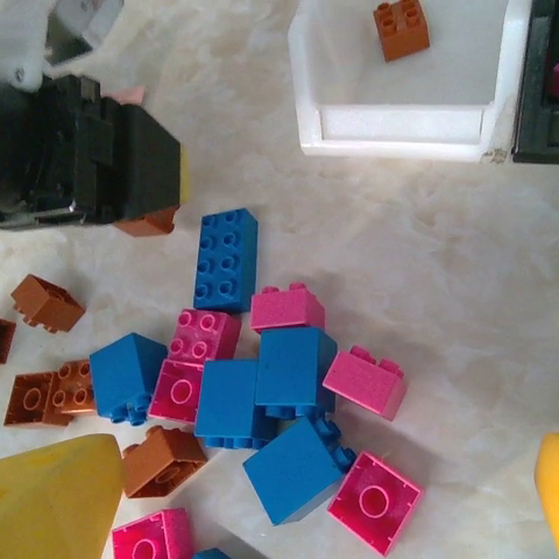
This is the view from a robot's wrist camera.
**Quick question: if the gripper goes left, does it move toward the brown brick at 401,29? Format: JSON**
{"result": false}

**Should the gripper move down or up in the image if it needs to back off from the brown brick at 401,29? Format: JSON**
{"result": "down"}

